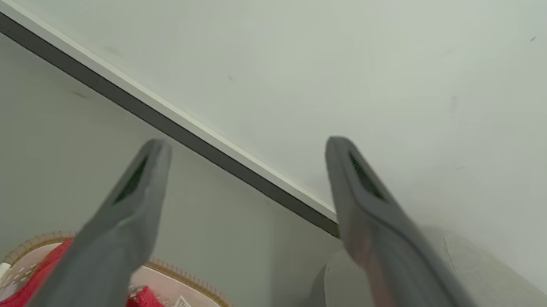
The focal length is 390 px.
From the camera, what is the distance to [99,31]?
25.27 inches

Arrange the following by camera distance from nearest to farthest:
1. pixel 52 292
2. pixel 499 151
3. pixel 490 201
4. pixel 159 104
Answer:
pixel 52 292 → pixel 159 104 → pixel 499 151 → pixel 490 201

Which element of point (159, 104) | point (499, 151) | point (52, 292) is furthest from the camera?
point (499, 151)

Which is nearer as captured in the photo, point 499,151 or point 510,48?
point 510,48

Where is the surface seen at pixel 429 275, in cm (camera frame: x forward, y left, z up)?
(6.9, -2.6, -2.1)

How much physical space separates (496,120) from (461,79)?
5.24 inches

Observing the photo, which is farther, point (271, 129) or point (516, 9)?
point (271, 129)

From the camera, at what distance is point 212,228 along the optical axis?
0.753m

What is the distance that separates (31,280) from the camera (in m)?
0.388

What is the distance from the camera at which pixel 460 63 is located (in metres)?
0.694

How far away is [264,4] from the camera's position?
0.615 metres

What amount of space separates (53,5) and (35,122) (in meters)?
0.204

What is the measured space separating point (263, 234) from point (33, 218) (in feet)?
1.513

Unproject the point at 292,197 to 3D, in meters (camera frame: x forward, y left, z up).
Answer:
(0.934, -0.044, -0.103)

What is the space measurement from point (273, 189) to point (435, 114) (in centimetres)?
37.9

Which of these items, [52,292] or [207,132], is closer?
[52,292]

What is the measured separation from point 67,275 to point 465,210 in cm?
103.3

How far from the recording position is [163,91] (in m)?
0.729

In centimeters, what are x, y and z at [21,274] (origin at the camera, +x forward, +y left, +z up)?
(37.6, 25.4, -12.3)

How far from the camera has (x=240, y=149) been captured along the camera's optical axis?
32.84 inches

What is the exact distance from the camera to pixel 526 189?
0.914m

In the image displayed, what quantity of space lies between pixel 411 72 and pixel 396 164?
0.761 ft

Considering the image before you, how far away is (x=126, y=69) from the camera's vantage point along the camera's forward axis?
69.5cm
